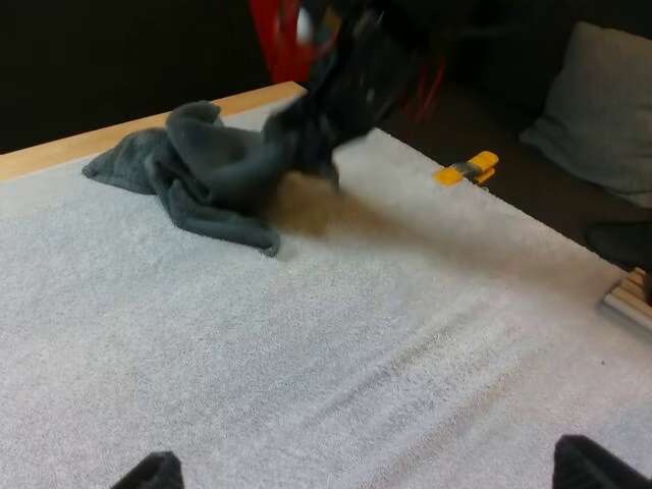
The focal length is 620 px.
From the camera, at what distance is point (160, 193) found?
655mm

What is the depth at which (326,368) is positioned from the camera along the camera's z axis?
516 mm

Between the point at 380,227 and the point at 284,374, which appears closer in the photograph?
the point at 284,374

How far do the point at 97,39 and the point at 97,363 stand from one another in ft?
2.338

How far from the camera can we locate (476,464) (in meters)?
0.460

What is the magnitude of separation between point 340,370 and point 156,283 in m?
0.191

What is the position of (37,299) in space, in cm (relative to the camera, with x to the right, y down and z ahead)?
(-25.9, 3.7, 53.6)

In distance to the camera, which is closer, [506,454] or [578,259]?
[506,454]

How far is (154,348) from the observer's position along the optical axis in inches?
20.05

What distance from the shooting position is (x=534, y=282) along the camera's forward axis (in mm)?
648

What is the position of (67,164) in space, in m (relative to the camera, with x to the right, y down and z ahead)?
(-0.305, -0.103, 0.703)

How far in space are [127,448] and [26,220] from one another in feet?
0.971

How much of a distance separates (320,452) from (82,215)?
0.359m

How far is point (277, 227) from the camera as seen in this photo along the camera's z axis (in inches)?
26.30

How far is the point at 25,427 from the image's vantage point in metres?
0.437

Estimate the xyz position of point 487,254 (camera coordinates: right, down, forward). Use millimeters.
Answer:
(162, -2, 680)

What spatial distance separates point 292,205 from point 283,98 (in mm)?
291

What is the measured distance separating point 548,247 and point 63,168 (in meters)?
0.551

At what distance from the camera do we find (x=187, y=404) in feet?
1.542

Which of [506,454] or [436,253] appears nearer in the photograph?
[506,454]

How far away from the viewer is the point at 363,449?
457 millimetres
